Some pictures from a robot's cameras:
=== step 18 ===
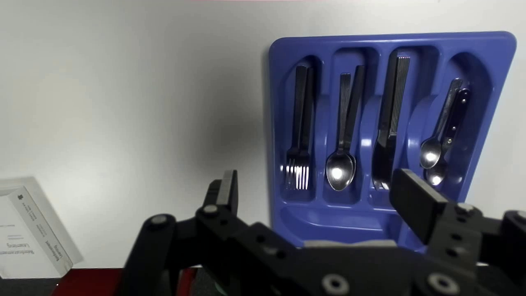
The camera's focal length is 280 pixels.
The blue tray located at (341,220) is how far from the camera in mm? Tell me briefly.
Close to 496 mm.

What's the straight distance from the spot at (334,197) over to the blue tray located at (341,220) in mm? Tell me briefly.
Roughly 51 mm.

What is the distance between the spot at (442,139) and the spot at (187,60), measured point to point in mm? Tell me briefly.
approx 401 mm

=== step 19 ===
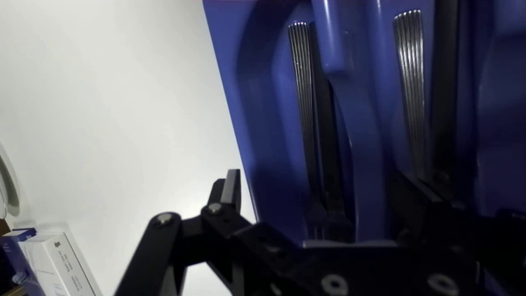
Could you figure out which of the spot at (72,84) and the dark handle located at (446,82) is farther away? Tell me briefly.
The spot at (72,84), by depth.

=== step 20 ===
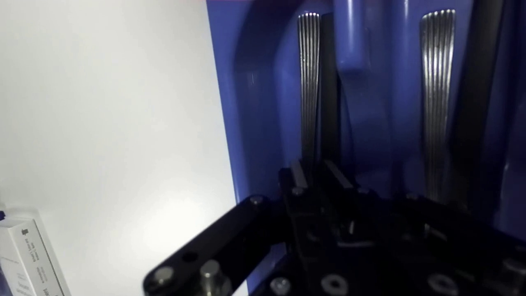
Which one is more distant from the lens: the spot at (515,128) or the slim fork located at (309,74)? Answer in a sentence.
It would be the slim fork located at (309,74).

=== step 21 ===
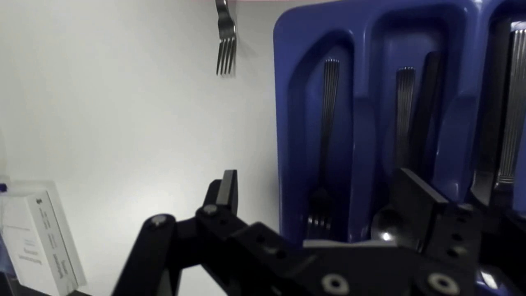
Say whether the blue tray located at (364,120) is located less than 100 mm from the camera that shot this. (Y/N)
N

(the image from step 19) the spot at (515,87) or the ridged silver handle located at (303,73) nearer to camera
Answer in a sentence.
The spot at (515,87) is the nearer one.

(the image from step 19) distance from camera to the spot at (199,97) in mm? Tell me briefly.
Somewhere near 254 mm.

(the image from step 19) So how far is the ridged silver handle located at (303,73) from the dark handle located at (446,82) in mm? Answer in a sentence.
My estimate is 82 mm.

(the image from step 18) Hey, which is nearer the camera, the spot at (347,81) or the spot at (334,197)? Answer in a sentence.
The spot at (347,81) is in front.

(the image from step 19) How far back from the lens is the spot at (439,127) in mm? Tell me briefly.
158 mm from the camera.

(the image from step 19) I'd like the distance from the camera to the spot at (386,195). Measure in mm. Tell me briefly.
181 mm from the camera.

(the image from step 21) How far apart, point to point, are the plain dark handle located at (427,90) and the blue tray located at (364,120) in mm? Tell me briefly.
Straight line: 55 mm.

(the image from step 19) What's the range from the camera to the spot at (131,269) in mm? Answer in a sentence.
The camera is 84 mm from the spot at (131,269).

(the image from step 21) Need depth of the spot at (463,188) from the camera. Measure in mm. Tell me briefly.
About 235 mm.

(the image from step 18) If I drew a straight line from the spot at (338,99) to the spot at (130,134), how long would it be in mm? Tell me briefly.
Around 362 mm, point to point.

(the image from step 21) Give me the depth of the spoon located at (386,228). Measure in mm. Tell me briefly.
Estimated at 261 mm.

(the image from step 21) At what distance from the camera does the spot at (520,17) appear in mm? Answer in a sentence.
It's roughly 195 mm from the lens.

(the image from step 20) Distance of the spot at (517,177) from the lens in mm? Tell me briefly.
Roughly 125 mm from the viewpoint.

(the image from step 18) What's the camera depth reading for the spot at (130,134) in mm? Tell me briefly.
504 mm from the camera.

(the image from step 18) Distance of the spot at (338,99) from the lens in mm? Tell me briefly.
420 mm from the camera.

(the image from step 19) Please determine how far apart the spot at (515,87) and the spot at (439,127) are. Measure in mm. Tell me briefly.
38 mm

